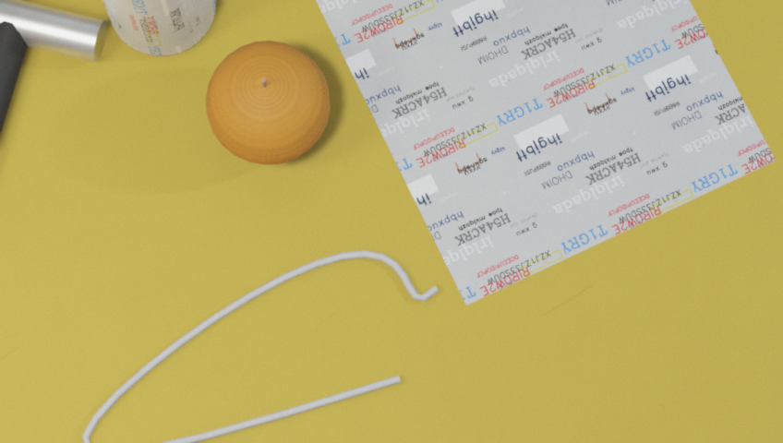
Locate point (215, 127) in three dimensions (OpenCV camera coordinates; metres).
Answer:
(-0.104, -0.055, 1.191)

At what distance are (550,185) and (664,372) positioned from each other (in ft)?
0.43

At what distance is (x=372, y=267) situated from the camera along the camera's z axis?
3.992ft

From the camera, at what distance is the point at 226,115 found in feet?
3.87

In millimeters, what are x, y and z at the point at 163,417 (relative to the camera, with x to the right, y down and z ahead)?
(-135, 116, 1195)

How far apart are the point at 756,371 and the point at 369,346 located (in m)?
0.23

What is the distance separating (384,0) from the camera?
4.124ft

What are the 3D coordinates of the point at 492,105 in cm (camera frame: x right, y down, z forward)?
(6.2, -7.1, 124.1)

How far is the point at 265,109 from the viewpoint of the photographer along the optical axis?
1.17 meters

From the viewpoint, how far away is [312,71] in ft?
3.90

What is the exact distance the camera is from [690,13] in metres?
1.25

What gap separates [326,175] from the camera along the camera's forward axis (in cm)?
123.0

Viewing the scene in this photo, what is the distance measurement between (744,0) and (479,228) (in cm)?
22.2

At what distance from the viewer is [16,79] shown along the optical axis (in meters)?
1.23

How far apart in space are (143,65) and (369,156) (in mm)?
151

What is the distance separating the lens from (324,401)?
119.3cm

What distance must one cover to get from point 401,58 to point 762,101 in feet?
0.73
